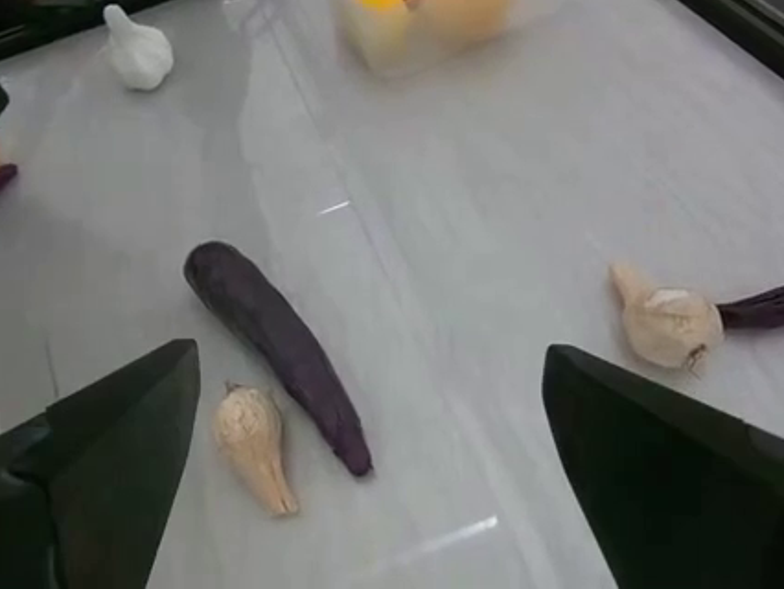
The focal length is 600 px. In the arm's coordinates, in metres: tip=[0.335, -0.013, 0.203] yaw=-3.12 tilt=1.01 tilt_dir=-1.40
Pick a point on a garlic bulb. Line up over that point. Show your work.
Garlic bulb: at (672, 321)
Going straight down, the gripper lands at: (449, 566)
Error right in the picture ~ 0.120 m
Error up in the picture ~ 0.096 m
Picture right, in the arm's axes = (cos(yaw), sin(yaw)) = (cos(-3.12), sin(-3.12)) = (-1.000, -0.022)
Picture up, in the arm's axes = (-sin(yaw), cos(yaw)) = (0.022, -1.000)
Move = error right * picture right + error up * picture up = 0.120 * (-1.000, -0.022) + 0.096 * (0.022, -1.000) = (-0.118, -0.099) m
Goal = tip + move = (0.335, -0.013) + (-0.118, -0.099) = (0.217, -0.112) m
Length of the move = sqrt((-0.118)**2 + (-0.099)**2) = 0.154 m
Lined up already (within 0.02 m)? 0.154 >= 0.02, so no
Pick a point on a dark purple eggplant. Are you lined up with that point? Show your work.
Dark purple eggplant: at (230, 284)
Going straight down, the gripper lands at: (449, 566)
Error right in the picture ~ -0.102 m
Error up in the picture ~ 0.142 m
Picture right, in the arm's axes = (cos(yaw), sin(yaw)) = (cos(-3.12), sin(-3.12)) = (-1.000, -0.022)
Picture up, in the arm's axes = (-sin(yaw), cos(yaw)) = (0.022, -1.000)
Move = error right * picture right + error up * picture up = -0.102 * (-1.000, -0.022) + 0.142 * (0.022, -1.000) = (0.105, -0.140) m
Goal = tip + move = (0.335, -0.013) + (0.105, -0.140) = (0.440, -0.153) m
Length of the move = sqrt(0.105**2 + (-0.140)**2) = 0.175 m
Lined up (within 0.02 m)? 0.175 >= 0.02, so no
